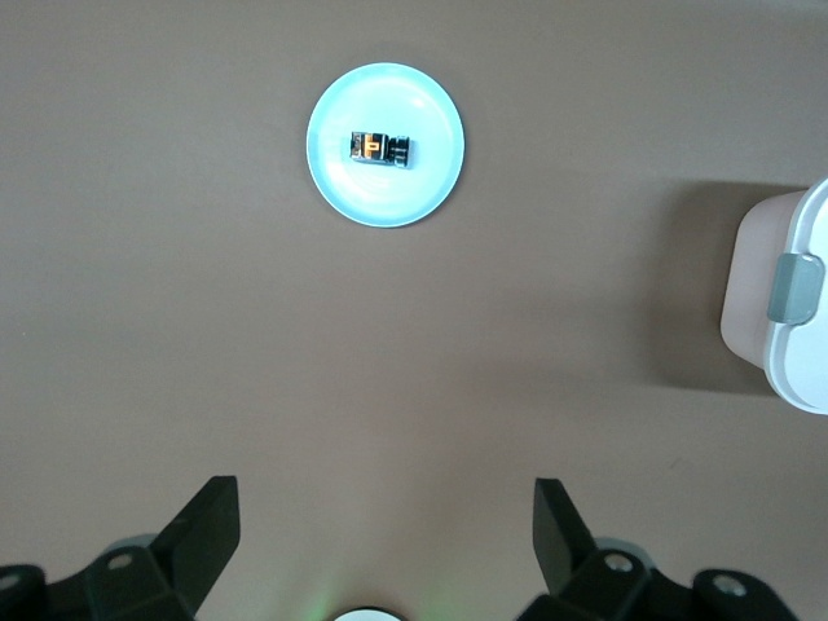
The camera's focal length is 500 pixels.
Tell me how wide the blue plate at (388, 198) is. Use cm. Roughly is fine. Edge to edge, the blue plate at (388, 198) spans 19 centimeters.
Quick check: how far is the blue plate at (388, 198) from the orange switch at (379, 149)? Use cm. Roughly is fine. Between the blue plate at (388, 198) and the orange switch at (379, 149), the distance is 6 centimeters.
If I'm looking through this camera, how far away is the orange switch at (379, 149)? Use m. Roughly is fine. The estimated depth of the orange switch at (379, 149) from the camera is 0.57 meters.
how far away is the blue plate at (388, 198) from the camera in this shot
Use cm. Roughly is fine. Measured from the camera, the blue plate at (388, 198) is 61 centimeters away.
